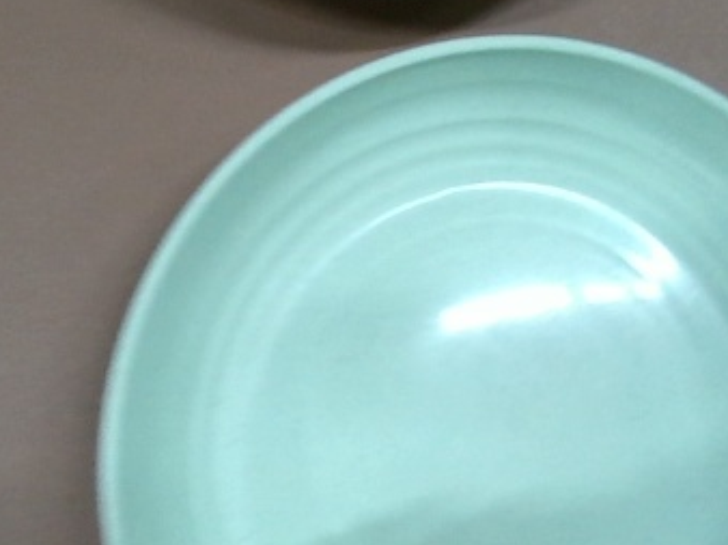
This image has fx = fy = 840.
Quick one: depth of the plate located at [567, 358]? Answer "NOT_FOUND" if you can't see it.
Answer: ~0.216 m
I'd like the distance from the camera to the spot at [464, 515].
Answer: ~0.206 m
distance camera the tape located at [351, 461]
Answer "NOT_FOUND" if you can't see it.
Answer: NOT_FOUND
